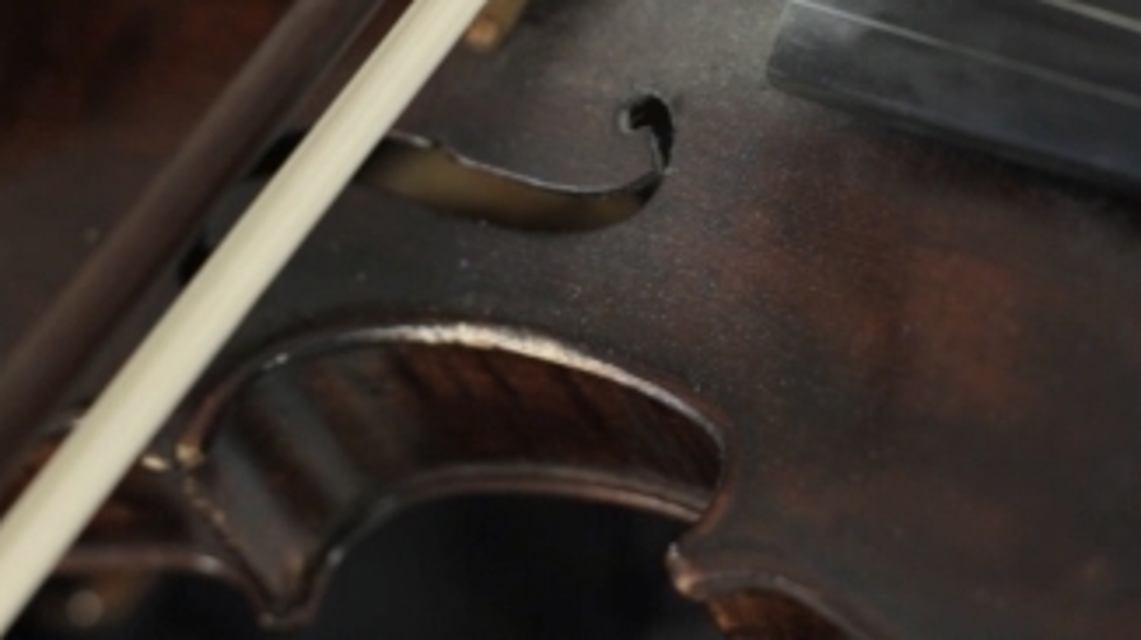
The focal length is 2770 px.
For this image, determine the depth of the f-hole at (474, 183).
32 centimeters
